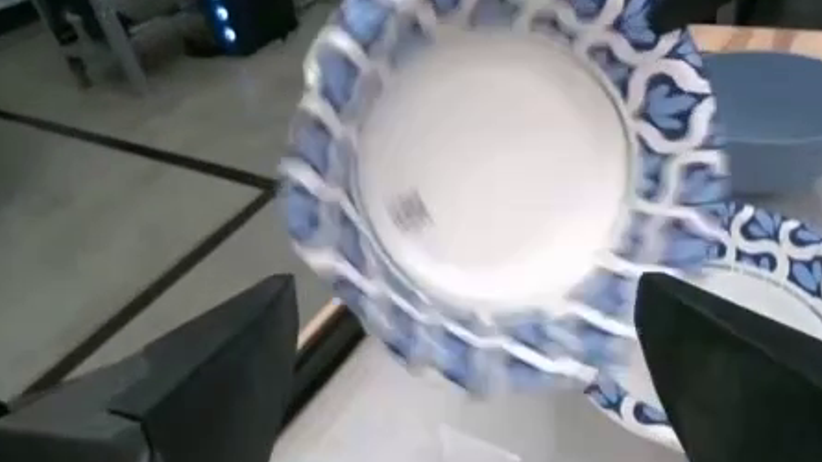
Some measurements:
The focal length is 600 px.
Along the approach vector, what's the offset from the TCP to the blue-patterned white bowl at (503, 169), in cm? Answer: 17.1 cm forward.
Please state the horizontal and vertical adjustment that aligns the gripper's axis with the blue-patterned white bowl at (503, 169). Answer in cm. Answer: Shift 3.2 cm to the right and 2.7 cm down.
